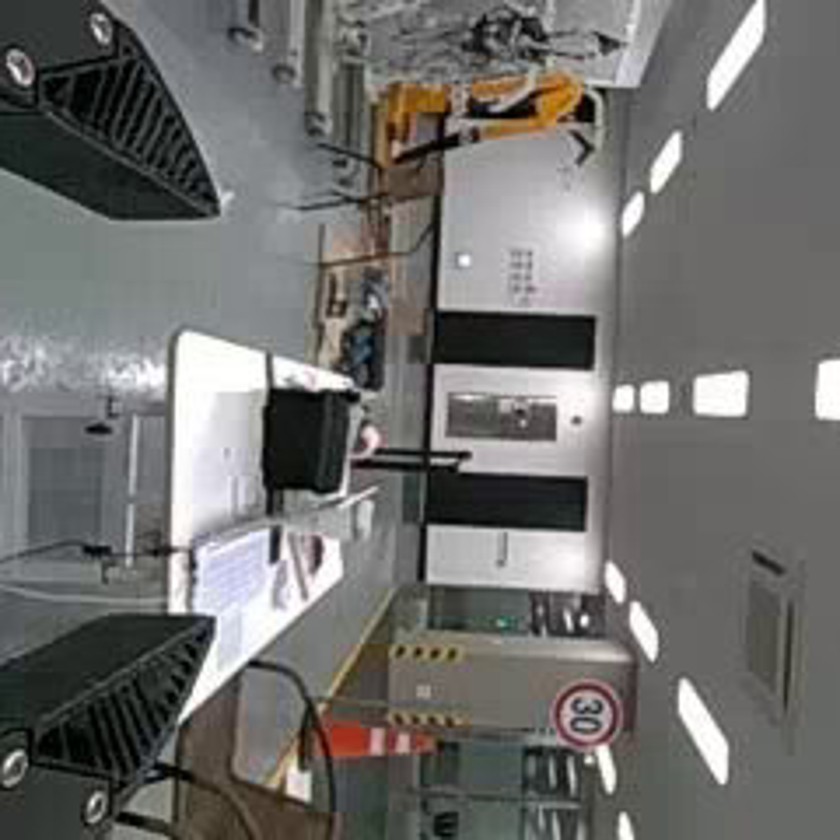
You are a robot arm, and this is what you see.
**Question:** Could a parallel gripper set to 0.78 meters close around the round red-rimmed sign?
A) Yes B) No
**Answer:** A)

**Question:** How far from the camera would you say the orange traffic cone is?
A) 4.71 meters B) 2.47 meters C) 17.16 meters D) 8.99 meters
**Answer:** A)

**Question:** How far into the scene is the round red-rimmed sign, counting from the camera?
A) 5.06 meters B) 9.36 meters
**Answer:** A)

